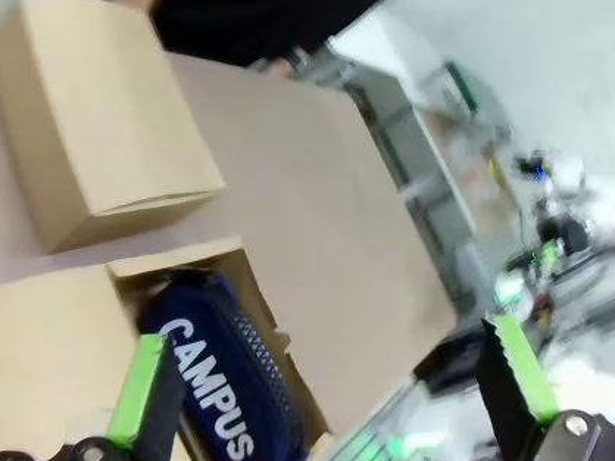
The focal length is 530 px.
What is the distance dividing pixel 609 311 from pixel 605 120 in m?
1.368

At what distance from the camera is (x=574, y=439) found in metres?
0.088

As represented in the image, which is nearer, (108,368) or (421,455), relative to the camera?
(108,368)

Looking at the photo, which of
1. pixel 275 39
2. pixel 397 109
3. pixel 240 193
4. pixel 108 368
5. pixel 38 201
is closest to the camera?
pixel 108 368

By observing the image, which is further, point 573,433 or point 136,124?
point 136,124

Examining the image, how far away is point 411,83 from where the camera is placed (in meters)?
2.076

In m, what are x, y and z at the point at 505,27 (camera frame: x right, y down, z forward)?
(1.515, -1.531, 3.670)

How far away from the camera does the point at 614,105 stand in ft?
10.730

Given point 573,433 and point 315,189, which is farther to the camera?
point 315,189

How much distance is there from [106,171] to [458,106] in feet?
7.104

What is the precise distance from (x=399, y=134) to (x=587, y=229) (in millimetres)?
1236

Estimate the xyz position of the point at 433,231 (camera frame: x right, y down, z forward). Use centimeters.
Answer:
(49.7, 0.8, 207.0)

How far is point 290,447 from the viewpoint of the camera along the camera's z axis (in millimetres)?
468

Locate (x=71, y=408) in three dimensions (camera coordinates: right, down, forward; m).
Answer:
(-0.162, 0.124, 0.329)

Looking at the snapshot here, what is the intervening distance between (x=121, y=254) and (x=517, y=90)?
3.716 meters

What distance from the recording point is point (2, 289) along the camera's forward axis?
12.87 inches

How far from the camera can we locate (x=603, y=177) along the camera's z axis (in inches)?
130.55

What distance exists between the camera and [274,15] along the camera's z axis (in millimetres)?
804

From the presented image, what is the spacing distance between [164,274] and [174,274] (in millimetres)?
12

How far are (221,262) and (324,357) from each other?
0.239m

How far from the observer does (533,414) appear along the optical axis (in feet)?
0.333

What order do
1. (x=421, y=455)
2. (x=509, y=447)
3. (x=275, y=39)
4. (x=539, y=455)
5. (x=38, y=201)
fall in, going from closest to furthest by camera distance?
1. (x=539, y=455)
2. (x=509, y=447)
3. (x=38, y=201)
4. (x=275, y=39)
5. (x=421, y=455)

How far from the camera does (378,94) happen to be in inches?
76.64
